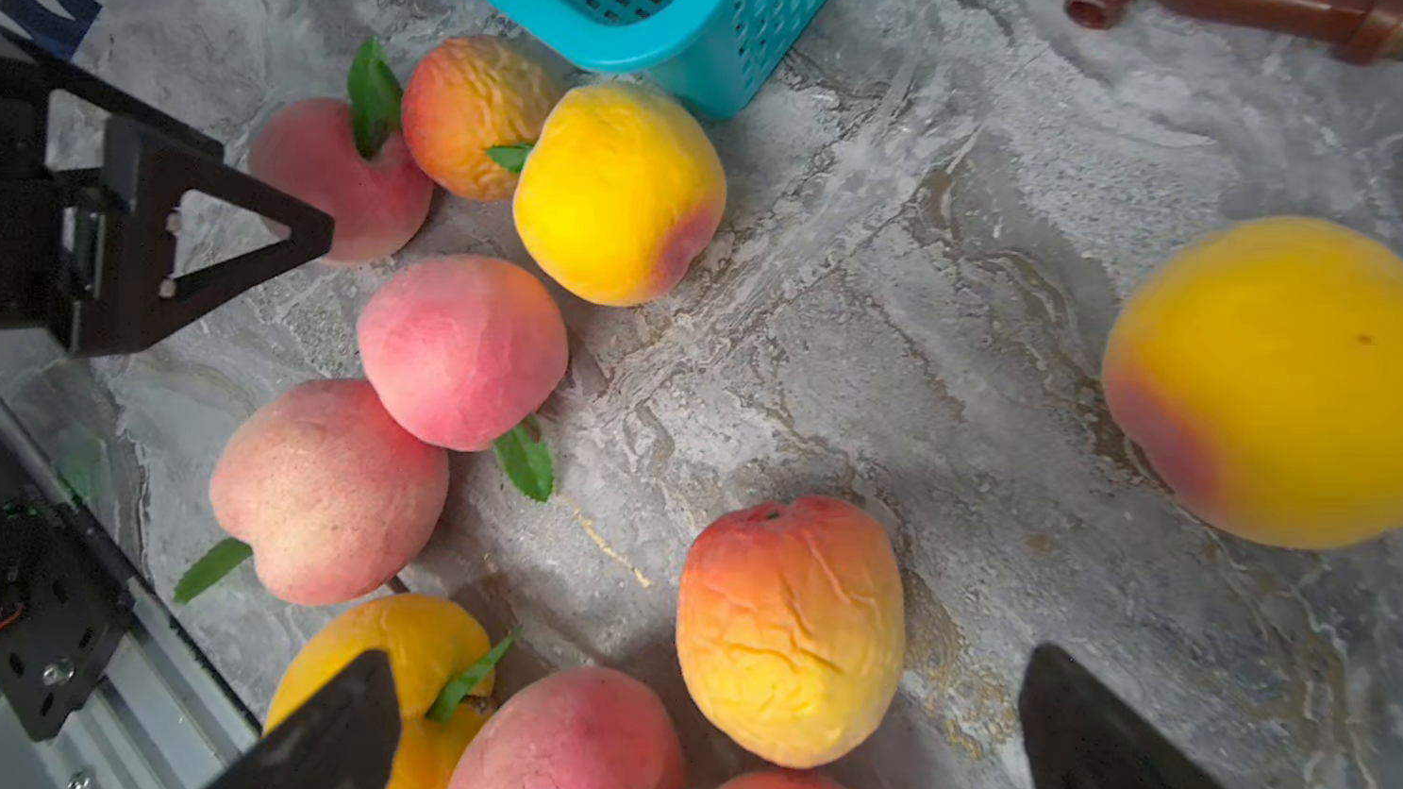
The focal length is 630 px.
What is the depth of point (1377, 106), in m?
0.215
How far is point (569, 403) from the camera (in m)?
0.284
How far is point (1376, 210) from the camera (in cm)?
20.9
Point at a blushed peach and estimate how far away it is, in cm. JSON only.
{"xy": [463, 330], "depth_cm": 22.5}
